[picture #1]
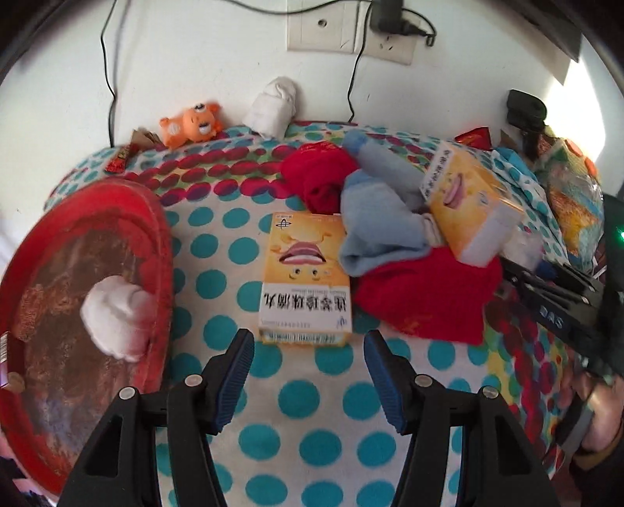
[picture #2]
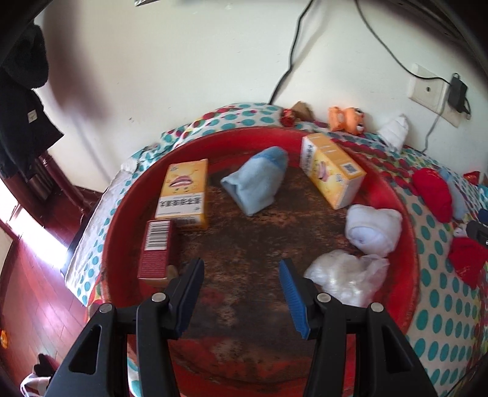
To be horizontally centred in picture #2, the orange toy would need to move left.
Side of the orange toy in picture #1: left.
